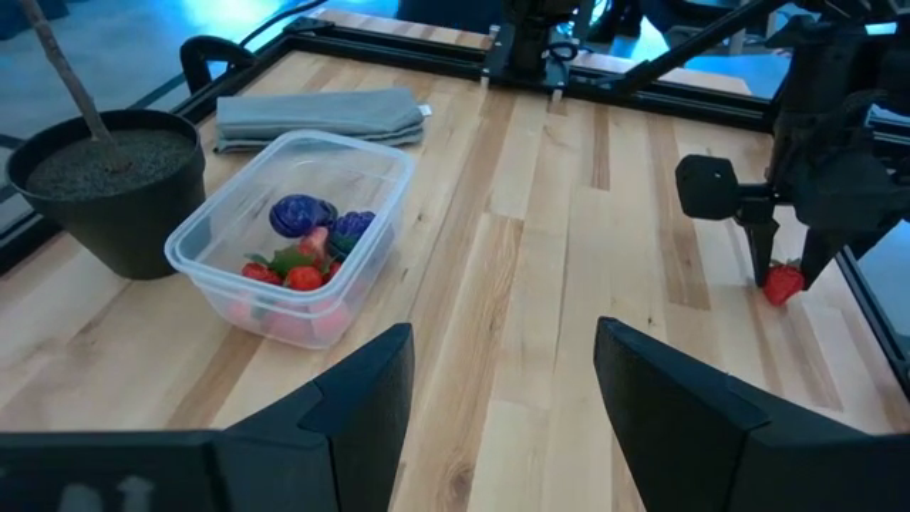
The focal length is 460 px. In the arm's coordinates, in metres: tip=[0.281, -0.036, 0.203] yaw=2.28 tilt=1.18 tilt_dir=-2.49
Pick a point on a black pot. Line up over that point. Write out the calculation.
Black pot: at (121, 225)
Where the gripper would land: below the picture
Gap right in the picture ≈ -0.235 m
Gap up in the picture ≈ 0.187 m
Picture right, in the arm's axes = (cos(yaw), sin(yaw)) = (cos(2.28), sin(2.28)) = (-0.651, 0.759)
Picture up, in the arm's axes = (-sin(yaw), cos(yaw)) = (-0.759, -0.651)
Move = gap right × picture right + gap up × picture up = -0.235 × (-0.651, 0.759) + 0.187 × (-0.759, -0.651) = (0.011, -0.300) m
Target = tip + move = (0.281, -0.036) + (0.011, -0.300) = (0.292, -0.336) m
Distance to move = √(0.011² + (-0.300)²) = 0.300 m
Lined up already (within 0.02 m)? 0.300 ≥ 0.02, so no
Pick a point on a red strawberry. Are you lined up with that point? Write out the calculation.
Red strawberry: at (785, 282)
Where the gripper would land: below the picture
Gap right in the picture ≈ 0.303 m
Gap up in the picture ≈ 0.220 m
Picture right, in the arm's axes = (cos(yaw), sin(yaw)) = (cos(2.28), sin(2.28)) = (-0.651, 0.759)
Picture up, in the arm's axes = (-sin(yaw), cos(yaw)) = (-0.759, -0.651)
Move = gap right × picture right + gap up × picture up = 0.303 × (-0.651, 0.759) + 0.220 × (-0.759, -0.651) = (-0.364, 0.087) m
Target = tip + move = (0.281, -0.036) + (-0.364, 0.087) = (-0.083, 0.051) m
Distance to move = √((-0.364)² + 0.087²) = 0.374 m
Lined up (within 0.02 m)? 0.374 ≥ 0.02, so no
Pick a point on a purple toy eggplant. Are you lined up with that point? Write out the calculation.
Purple toy eggplant: at (302, 212)
Where the gripper would land: below the picture
Gap right in the picture ≈ -0.122 m
Gap up in the picture ≈ 0.238 m
Picture right, in the arm's axes = (cos(yaw), sin(yaw)) = (cos(2.28), sin(2.28)) = (-0.651, 0.759)
Picture up, in the arm's axes = (-sin(yaw), cos(yaw)) = (-0.759, -0.651)
Move = gap right × picture right + gap up × picture up = -0.122 × (-0.651, 0.759) + 0.238 × (-0.759, -0.651) = (-0.101, -0.248) m
Target = tip + move = (0.281, -0.036) + (-0.101, -0.248) = (0.180, -0.284) m
Distance to move = √((-0.101)² + (-0.248)²) = 0.268 m
Lined up (within 0.02 m)? 0.268 ≥ 0.02, so no
